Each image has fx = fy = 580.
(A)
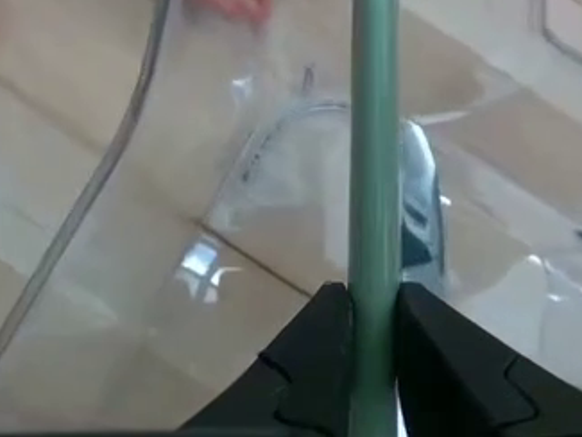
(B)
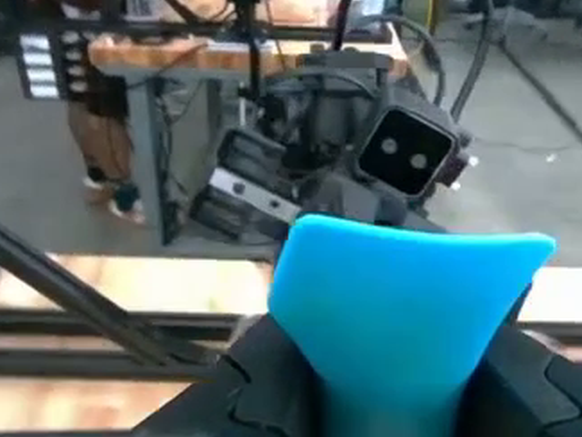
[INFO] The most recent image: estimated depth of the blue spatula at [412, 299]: 71 millimetres
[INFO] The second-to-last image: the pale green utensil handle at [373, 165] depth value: 94 millimetres
